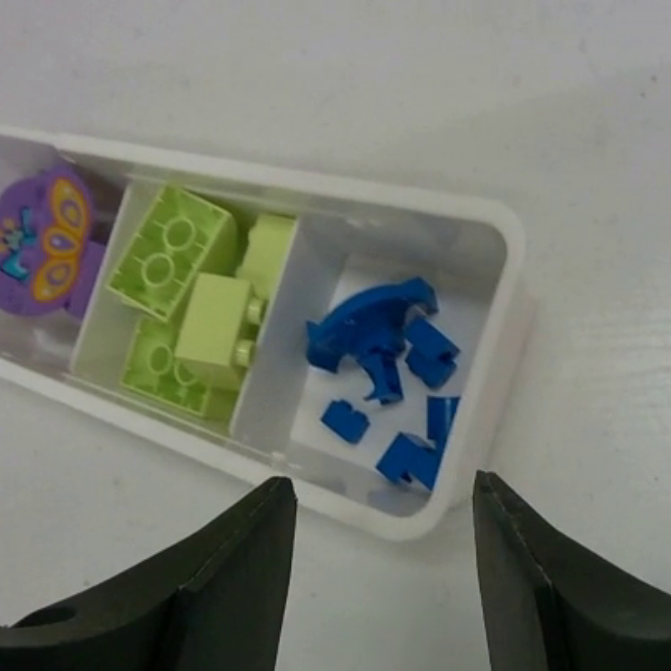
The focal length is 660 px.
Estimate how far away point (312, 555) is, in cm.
25.9
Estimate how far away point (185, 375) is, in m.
0.263
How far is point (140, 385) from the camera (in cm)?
27.1
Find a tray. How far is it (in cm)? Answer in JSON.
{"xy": [511, 267], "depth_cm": 17.7}
